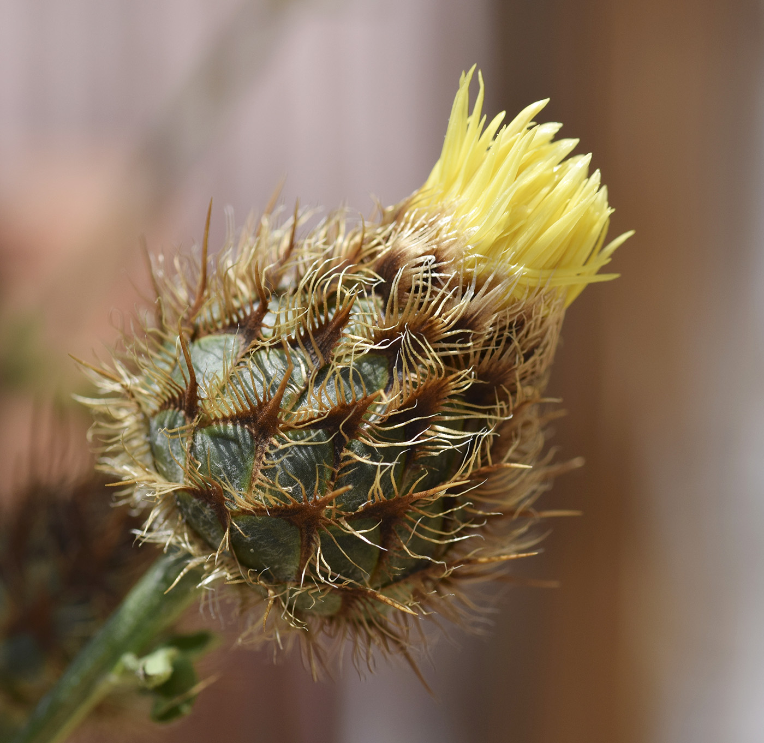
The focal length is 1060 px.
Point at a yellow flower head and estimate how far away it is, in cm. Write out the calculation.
Pixel: (364, 391)
Endpoints: (203, 579), (579, 157)
Apparent size = √((579 - 203)² + (579 - 157)²) = 565 px
Physical size ≈ 3.2 cm
Depth = focal length · physical size / apparent size = 1060 · 3.2 / 565 = 6.0 cm
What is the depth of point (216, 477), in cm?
6.0
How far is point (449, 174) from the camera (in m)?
0.061
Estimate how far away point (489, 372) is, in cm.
6.0
